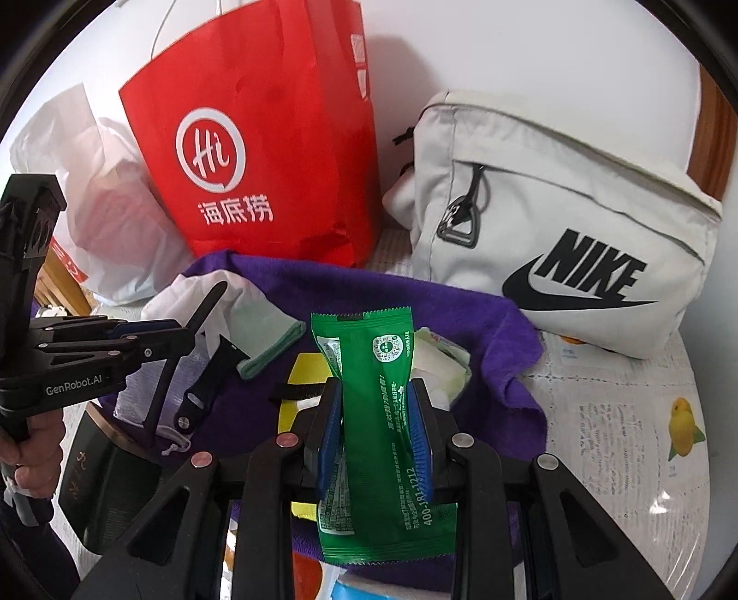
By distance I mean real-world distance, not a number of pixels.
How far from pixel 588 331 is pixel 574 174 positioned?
0.129m

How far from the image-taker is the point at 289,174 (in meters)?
0.196

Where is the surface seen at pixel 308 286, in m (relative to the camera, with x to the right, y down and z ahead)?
(-0.062, -0.026, 0.261)

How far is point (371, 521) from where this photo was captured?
0.086 meters

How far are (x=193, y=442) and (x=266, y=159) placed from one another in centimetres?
23.6

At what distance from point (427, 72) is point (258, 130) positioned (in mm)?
190

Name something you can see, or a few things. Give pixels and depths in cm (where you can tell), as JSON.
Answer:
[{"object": "green packet", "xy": [374, 406], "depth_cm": 11.9}, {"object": "towel", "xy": [485, 333], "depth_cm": 20.4}, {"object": "grey Nike bag", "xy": [568, 231], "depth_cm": 16.1}, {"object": "dark green box", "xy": [106, 485]}]

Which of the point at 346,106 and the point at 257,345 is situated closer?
the point at 346,106

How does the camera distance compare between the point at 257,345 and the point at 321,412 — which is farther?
the point at 257,345

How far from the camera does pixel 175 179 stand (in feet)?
0.701

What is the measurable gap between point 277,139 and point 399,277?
14.8cm

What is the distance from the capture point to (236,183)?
20.8 centimetres

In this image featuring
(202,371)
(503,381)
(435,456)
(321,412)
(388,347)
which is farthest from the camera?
(202,371)

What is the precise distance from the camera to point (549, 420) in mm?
175

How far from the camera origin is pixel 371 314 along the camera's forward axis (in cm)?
15.2

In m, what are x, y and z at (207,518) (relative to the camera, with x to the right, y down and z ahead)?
(-0.040, 0.049, 0.046)

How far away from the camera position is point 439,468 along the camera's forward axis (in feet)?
0.229

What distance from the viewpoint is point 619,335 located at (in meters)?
0.181
